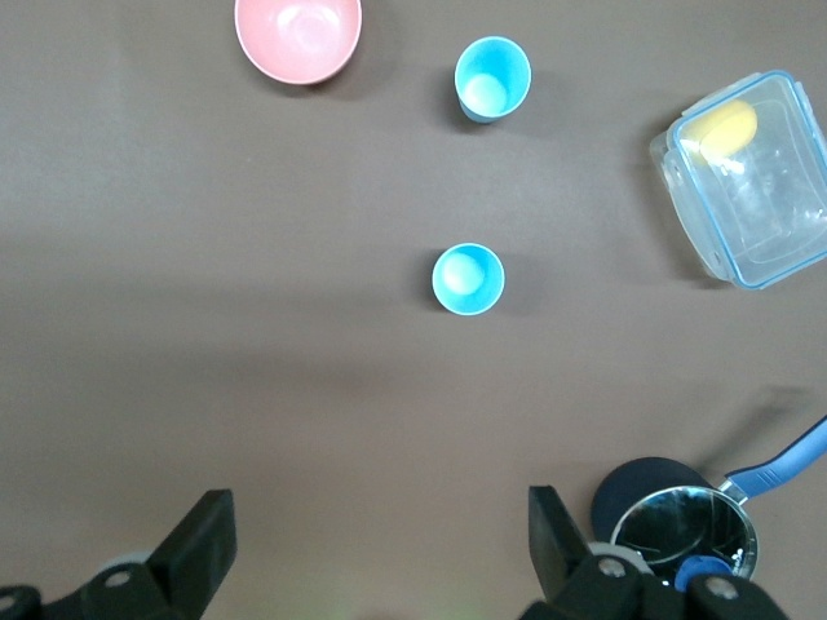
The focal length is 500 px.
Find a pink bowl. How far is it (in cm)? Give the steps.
Position in the image: (296, 38)
Opposite edges: (239, 42), (357, 42)
Size in pixels = 357 - 239 = 118 px
Physical size ~ 12.7 cm
Depth = focal length * physical size / size in pixels = 500 * 12.7 / 118 = 53.8 cm
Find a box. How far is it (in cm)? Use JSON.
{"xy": [750, 181], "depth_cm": 52.9}
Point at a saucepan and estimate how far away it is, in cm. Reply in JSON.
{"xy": [671, 525], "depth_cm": 57.5}
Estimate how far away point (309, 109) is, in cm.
58.4
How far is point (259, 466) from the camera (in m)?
0.67
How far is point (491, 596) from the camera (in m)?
0.69
